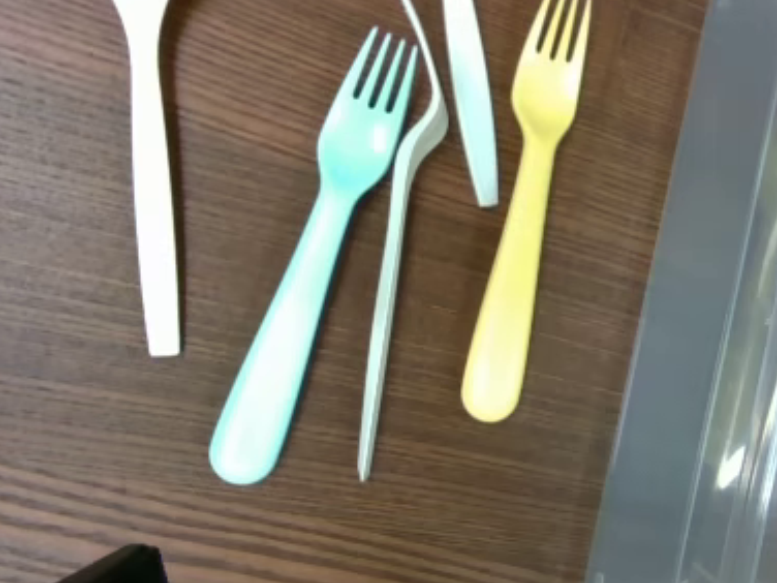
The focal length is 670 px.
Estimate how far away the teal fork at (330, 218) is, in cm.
23.2
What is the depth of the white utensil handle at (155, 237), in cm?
21.4
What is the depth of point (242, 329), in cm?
22.6
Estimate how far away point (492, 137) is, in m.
0.25
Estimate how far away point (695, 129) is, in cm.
27.1
